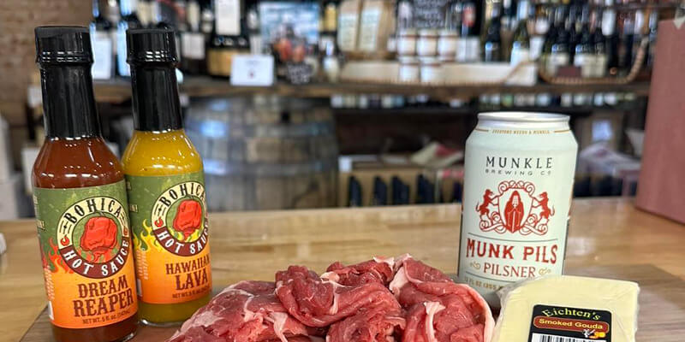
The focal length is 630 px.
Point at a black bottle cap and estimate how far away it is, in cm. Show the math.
Pixel: (62, 44)
Opposite edges: (36, 43), (90, 47)
Size in pixels = sqrt((90 - 36)^2 + (47 - 43)^2) = 54 px
Actual size: about 2.8 cm
Depth = focal length * actual size / size in pixels = 630 * 2.8 / 54 = 32.7 cm
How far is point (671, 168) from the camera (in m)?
0.547
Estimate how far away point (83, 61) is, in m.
0.338
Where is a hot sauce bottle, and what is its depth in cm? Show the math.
Pixel: (163, 188)
Opposite edges: (151, 29), (176, 321)
Size in pixels = sqrt((176 - 151)^2 + (321 - 29)^2) = 293 px
Actual size: about 16.9 cm
Depth = focal length * actual size / size in pixels = 630 * 16.9 / 293 = 36.3 cm
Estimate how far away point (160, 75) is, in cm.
35.6
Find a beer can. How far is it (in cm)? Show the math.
Pixel: (515, 199)
Opposite edges: (495, 305), (531, 114)
Size in pixels = sqrt((531 - 495)^2 + (305 - 114)^2) = 194 px
Actual size: about 11.6 cm
Depth = focal length * actual size / size in pixels = 630 * 11.6 / 194 = 37.7 cm
